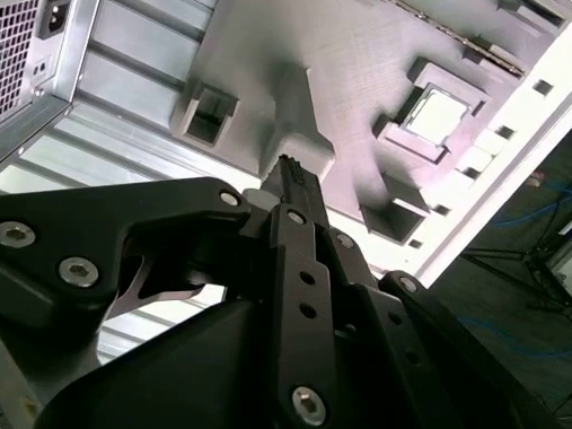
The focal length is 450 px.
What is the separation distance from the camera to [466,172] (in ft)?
1.247

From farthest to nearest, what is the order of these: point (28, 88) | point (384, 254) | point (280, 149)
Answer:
1. point (384, 254)
2. point (28, 88)
3. point (280, 149)

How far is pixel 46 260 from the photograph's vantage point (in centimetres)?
7.2

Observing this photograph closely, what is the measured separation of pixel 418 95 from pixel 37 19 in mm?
253

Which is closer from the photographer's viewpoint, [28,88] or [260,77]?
[28,88]

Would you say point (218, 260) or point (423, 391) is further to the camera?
point (218, 260)

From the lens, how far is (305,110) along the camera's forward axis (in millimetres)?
242

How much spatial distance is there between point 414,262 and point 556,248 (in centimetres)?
114.6

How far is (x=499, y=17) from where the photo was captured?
308 mm

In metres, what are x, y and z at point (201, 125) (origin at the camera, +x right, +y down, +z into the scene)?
(-0.061, -0.064, 0.321)

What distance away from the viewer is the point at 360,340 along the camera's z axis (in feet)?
0.319

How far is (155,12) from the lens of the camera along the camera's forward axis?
30.5cm

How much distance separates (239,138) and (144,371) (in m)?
0.297

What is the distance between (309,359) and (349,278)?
1.62 inches

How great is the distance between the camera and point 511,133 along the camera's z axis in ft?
1.186

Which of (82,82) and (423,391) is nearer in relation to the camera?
(423,391)

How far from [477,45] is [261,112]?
15.3 centimetres

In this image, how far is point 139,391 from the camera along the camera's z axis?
6.2 cm

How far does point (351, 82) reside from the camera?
0.329 m

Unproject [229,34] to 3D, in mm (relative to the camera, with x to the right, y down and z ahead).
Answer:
(-39, -126, 310)

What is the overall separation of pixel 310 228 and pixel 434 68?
237 millimetres

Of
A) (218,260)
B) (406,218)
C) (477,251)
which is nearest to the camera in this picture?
(218,260)

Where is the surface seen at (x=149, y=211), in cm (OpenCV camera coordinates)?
(-3.0, -0.1, 9.7)
